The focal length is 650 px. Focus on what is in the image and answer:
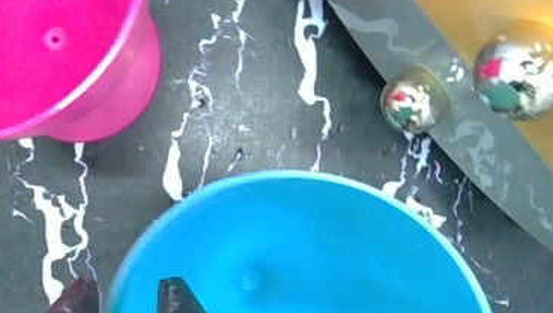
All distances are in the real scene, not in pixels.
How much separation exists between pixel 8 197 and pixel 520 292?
23.7 cm

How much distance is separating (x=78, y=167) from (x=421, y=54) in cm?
15.1

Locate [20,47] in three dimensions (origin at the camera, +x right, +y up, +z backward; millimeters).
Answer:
(-90, 39, -221)

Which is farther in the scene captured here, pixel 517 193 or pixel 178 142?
pixel 178 142

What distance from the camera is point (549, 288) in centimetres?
31.4

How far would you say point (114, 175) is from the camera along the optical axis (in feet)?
0.947

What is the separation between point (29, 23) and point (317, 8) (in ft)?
0.428

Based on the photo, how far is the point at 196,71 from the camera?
29.4 centimetres

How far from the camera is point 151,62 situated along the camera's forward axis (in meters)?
0.280

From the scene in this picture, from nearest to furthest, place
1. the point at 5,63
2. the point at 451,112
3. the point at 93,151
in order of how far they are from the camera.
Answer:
the point at 5,63, the point at 451,112, the point at 93,151

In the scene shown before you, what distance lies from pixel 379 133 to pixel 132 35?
186 millimetres

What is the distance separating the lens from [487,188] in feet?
0.889

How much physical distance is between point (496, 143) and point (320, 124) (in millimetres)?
87

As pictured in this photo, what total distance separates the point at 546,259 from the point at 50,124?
25.0cm

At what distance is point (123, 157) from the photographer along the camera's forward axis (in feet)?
0.950

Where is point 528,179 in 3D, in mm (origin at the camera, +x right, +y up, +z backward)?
(81, -8, -231)

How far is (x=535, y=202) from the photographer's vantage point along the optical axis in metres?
0.241

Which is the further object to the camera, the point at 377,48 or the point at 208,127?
the point at 208,127

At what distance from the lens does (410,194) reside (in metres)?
0.307

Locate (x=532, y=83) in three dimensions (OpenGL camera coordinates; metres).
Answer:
(0.057, 0.016, -0.164)

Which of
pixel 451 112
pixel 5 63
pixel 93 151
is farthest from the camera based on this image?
pixel 93 151

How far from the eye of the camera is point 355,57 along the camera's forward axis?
0.998 ft

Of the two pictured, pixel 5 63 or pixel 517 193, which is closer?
pixel 5 63
